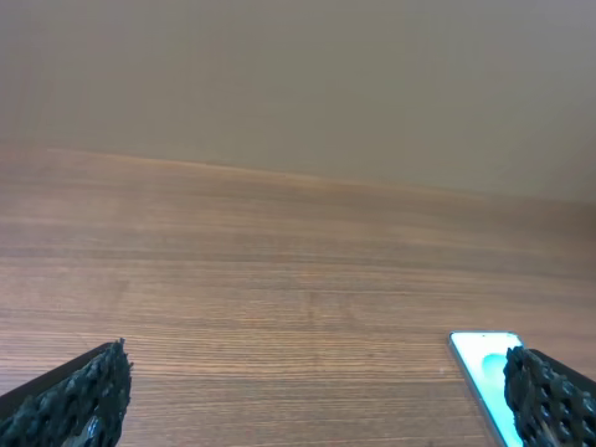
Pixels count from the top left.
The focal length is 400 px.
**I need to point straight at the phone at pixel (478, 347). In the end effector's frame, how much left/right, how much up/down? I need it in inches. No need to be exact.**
right by 5 inches and down by 7 inches

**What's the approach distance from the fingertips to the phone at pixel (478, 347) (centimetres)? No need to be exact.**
about 20 centimetres

